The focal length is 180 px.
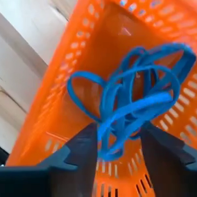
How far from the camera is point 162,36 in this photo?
0.13 meters

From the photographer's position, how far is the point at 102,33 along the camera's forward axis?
0.14 meters

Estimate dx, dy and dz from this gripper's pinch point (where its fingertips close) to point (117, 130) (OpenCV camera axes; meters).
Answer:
(0.001, 0.008, 0.036)

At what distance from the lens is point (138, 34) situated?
0.14m

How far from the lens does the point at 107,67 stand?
0.479ft

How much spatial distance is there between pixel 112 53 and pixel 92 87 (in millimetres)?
33

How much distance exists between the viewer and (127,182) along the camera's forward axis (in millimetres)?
164

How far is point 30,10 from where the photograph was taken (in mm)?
132

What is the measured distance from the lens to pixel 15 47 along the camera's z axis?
142mm

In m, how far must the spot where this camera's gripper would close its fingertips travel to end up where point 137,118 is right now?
0.04

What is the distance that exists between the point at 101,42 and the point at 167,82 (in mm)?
59

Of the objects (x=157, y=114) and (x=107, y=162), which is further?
(x=107, y=162)

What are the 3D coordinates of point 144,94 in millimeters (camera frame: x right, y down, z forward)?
(40, -4, 150)

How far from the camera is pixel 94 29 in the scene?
0.13 m

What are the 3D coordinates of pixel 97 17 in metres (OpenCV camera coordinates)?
(0.000, -0.056, 0.122)

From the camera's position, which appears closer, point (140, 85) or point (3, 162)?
point (140, 85)

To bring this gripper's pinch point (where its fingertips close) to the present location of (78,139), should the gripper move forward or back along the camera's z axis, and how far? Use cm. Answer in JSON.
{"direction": "back", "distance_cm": 3.2}

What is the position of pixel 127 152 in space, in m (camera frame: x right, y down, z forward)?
(0.029, 0.054, 0.174)

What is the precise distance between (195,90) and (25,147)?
13.4cm

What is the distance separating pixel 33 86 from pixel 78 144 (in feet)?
0.33

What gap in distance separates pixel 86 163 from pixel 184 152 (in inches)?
1.45

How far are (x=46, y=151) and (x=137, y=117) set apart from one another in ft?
0.27

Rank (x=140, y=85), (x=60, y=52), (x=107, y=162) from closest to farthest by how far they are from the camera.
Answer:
(x=60, y=52)
(x=140, y=85)
(x=107, y=162)

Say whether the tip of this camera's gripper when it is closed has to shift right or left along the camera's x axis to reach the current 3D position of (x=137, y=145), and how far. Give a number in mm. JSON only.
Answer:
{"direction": "right", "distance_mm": 23}

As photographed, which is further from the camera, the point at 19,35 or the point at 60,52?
the point at 19,35

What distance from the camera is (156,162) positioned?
0.255 ft

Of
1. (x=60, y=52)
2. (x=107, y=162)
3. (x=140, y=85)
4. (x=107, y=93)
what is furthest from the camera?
(x=107, y=162)
